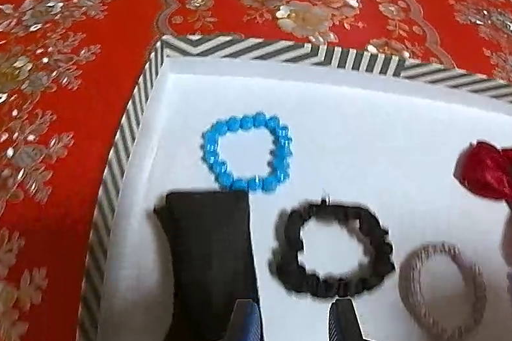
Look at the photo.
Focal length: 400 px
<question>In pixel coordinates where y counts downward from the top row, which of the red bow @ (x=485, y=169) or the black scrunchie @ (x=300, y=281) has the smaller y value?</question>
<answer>the red bow</answer>
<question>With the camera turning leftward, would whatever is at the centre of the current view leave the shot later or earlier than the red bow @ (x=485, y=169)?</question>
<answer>later</answer>
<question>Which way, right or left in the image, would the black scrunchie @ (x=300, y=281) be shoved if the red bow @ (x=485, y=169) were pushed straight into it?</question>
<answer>left</answer>
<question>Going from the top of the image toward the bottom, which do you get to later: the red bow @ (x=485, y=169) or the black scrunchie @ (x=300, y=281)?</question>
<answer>the black scrunchie</answer>
